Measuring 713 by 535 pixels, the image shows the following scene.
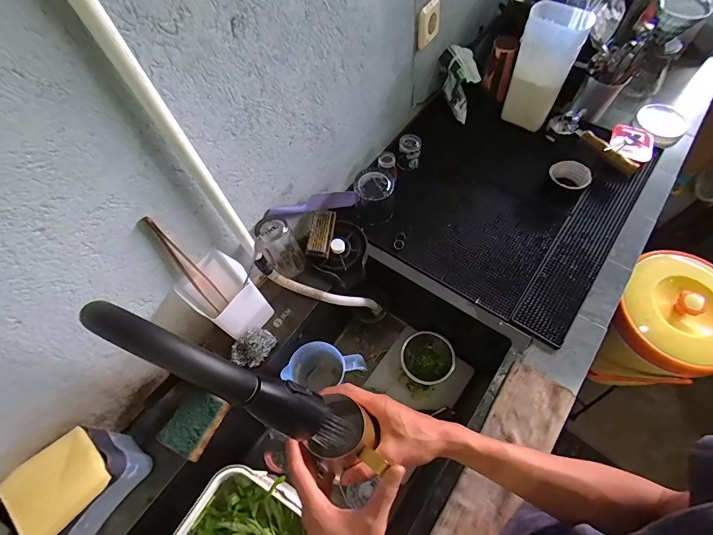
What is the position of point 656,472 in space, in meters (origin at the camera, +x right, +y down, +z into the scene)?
(1.175, 0.804, 1.342)

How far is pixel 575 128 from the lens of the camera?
2.727 feet

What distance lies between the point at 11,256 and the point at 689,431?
6.454 feet

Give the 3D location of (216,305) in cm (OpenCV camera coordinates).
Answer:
(-24.4, 6.8, 64.7)

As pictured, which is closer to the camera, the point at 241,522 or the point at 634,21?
the point at 241,522

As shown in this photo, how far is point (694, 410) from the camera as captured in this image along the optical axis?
52.01 inches

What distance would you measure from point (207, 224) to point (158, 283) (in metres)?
0.110

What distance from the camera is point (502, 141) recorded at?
874 millimetres

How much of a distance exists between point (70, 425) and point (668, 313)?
118.9cm

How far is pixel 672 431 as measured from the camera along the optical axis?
1325mm

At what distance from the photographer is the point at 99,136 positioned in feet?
1.257

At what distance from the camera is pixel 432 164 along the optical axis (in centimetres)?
88.6

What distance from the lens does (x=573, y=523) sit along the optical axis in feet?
1.295

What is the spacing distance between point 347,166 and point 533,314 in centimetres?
48.7

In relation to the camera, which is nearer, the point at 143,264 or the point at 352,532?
the point at 352,532

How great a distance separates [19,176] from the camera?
0.346 metres

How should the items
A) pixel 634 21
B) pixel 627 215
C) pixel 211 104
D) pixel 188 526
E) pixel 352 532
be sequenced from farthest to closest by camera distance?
pixel 634 21 → pixel 627 215 → pixel 188 526 → pixel 211 104 → pixel 352 532

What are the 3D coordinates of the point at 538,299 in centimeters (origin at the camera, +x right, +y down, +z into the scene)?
(35.8, 6.4, 69.4)

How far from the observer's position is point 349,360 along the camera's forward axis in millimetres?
714

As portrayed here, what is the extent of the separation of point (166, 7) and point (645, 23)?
3.904ft

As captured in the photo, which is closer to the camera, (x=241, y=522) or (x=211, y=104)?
(x=211, y=104)

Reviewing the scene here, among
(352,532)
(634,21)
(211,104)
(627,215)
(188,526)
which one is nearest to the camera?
(352,532)

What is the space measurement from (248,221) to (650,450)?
172.3cm
